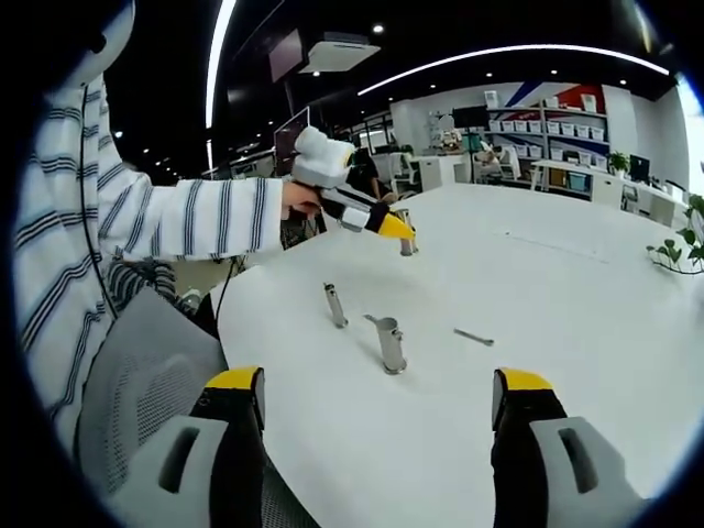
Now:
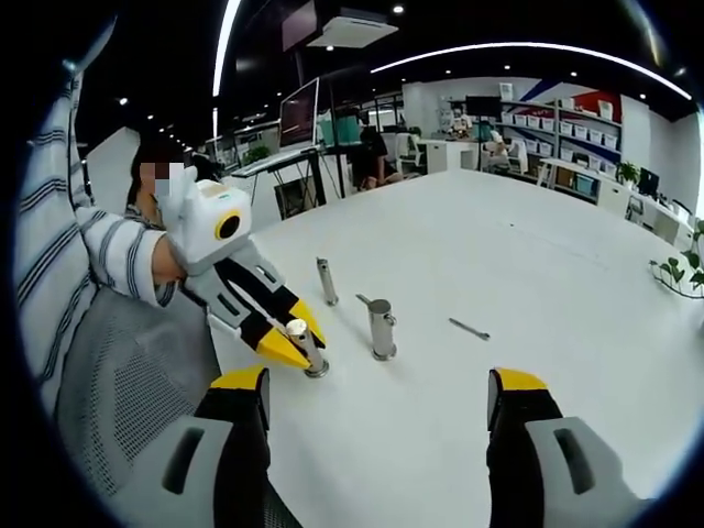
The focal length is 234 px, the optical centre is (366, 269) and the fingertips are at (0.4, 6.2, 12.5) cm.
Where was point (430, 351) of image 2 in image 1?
[438, 361]
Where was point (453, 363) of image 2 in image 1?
[460, 370]
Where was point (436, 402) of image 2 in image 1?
[446, 407]
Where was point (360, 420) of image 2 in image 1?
[374, 430]
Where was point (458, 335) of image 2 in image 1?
[464, 344]
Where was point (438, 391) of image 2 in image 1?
[447, 397]
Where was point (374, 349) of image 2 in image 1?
[385, 364]
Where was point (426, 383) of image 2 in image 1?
[435, 391]
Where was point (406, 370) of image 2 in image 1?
[416, 381]
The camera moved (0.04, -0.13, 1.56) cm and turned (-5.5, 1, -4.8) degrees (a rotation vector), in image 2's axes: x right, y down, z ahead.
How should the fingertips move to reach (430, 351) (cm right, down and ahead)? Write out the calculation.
Same point in image 1: (438, 361)
Lens distortion: too large to triangulate
Depth ~ 22.3 cm
Right of the camera ~ 6.6 cm
Down from the camera ~ 8.3 cm
Offset = (right, down, depth) - fingertips = (6.6, 8.3, 22.3) - (0.4, 6.2, 12.5) = (6.2, 2.1, 9.8) cm
Would the fingertips close on that exact spot? no
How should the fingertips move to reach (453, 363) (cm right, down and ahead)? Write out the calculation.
Same point in image 1: (460, 370)
Lens distortion: too large to triangulate
Depth ~ 20.5 cm
Right of the camera ~ 8.6 cm
Down from the camera ~ 9.2 cm
Offset = (right, down, depth) - fingertips = (8.6, 9.2, 20.5) - (0.4, 6.2, 12.5) = (8.2, 3.0, 8.0) cm
Would the fingertips close on that exact spot? no
